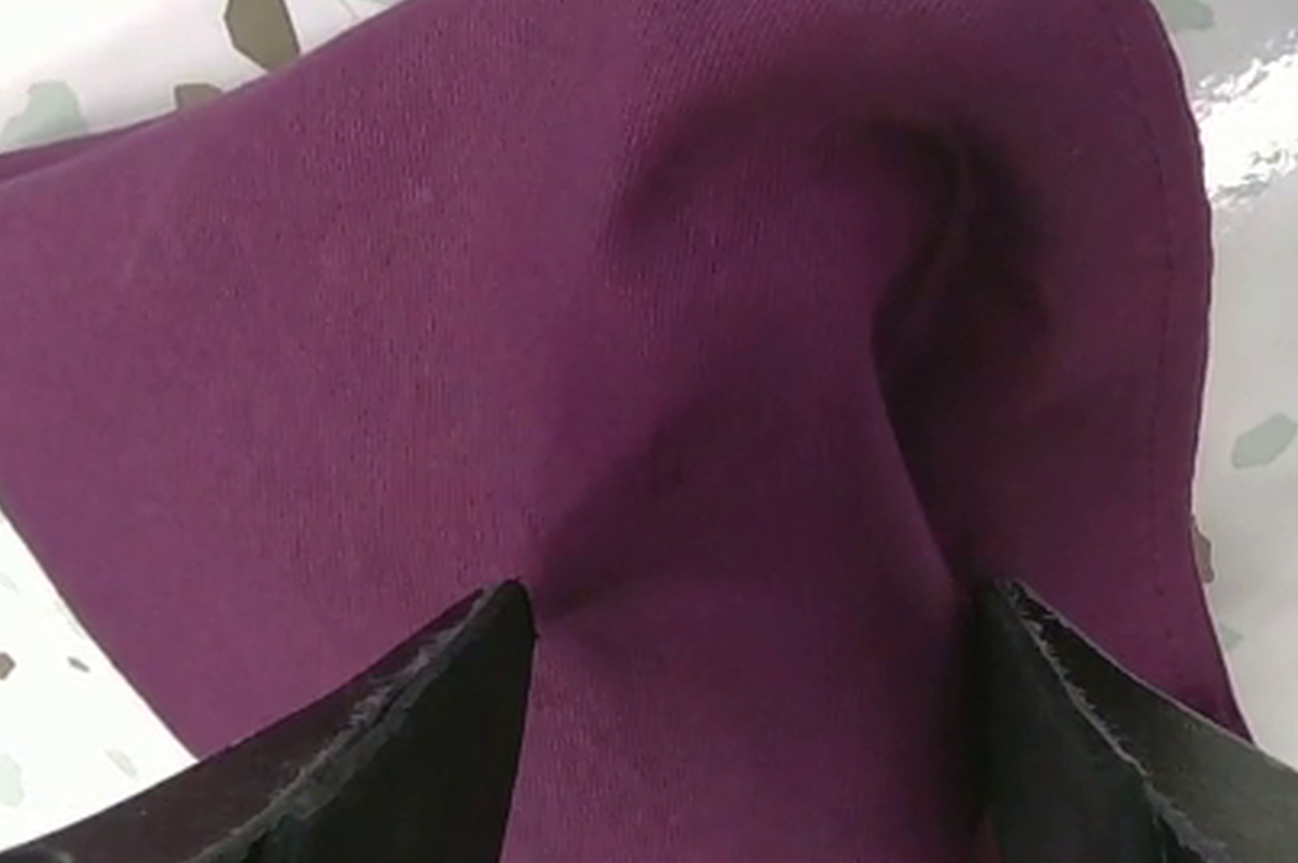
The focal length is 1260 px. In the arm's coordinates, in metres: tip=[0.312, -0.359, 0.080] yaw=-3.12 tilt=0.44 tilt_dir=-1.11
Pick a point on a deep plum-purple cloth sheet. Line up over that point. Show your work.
Deep plum-purple cloth sheet: at (719, 272)
Where the gripper would land: (753, 594)
Gap right in the picture ≈ -0.002 m
Gap up in the picture ≈ 0.042 m
Picture right, in the arm's axes = (cos(yaw), sin(yaw)) = (cos(-3.12), sin(-3.12)) = (-1.000, -0.022)
Picture up, in the arm's axes = (-sin(yaw), cos(yaw)) = (0.022, -1.000)
Move = gap right * picture right + gap up * picture up = -0.002 * (-1.000, -0.022) + 0.042 * (0.022, -1.000) = (0.003, -0.042) m
Goal = tip + move = (0.312, -0.359) + (0.003, -0.042) = (0.315, -0.401) m
Length of the move = sqrt(0.003^2 + (-0.042)^2) = 0.042 m
Lined up before moving (within 0.02 m)? 0.042 >= 0.02, so no
